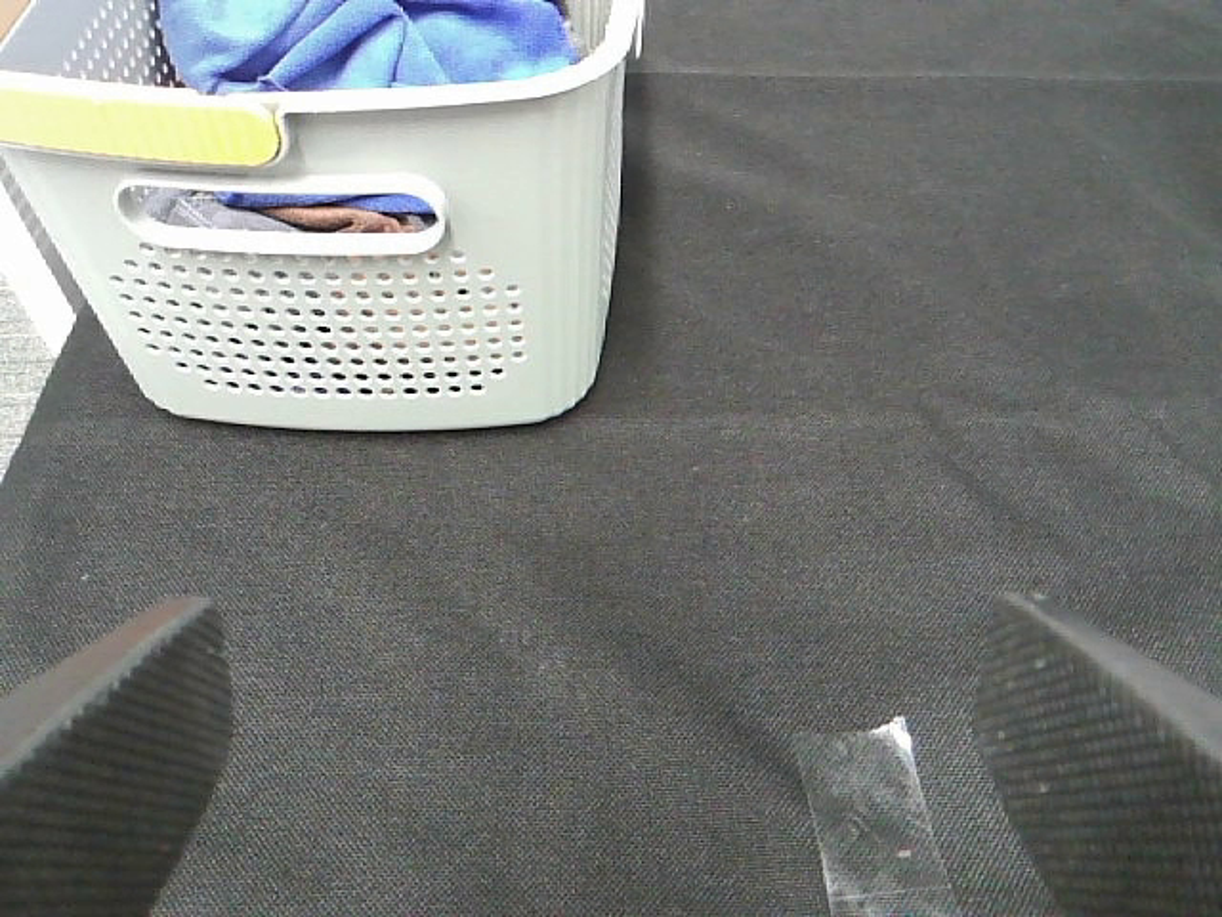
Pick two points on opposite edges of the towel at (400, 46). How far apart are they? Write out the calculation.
Physical size ≈ 23.2 cm
Opposite edges: (167, 46), (573, 46)
Apparent size = 573 - 167 = 406 px
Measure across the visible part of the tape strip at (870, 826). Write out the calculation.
Physical size ≈ 4.4 cm
Opposite edges: (818, 840), (931, 812)
Apparent size = √((931 - 818)² + (840 - 812)²) = 116 px
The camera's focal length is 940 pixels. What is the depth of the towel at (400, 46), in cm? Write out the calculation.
Distance from the camera = focal length · physical size / apparent size = 940 · 23.2 / 406 = 53.7 cm
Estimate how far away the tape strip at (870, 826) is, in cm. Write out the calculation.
Distance from the camera = focal length · physical size / apparent size = 940 · 4.4 / 116 = 35.7 cm
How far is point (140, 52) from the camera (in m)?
0.501
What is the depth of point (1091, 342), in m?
0.514
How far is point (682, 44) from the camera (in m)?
0.723
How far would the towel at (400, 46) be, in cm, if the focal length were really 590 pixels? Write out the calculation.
Distance from the camera = focal length · physical size / apparent size = 590 · 23.2 / 406 = 33.7 cm
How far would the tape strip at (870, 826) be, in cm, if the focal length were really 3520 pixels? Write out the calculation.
Distance from the camera = focal length · physical size / apparent size = 3520 · 4.4 / 116 = 133.5 cm
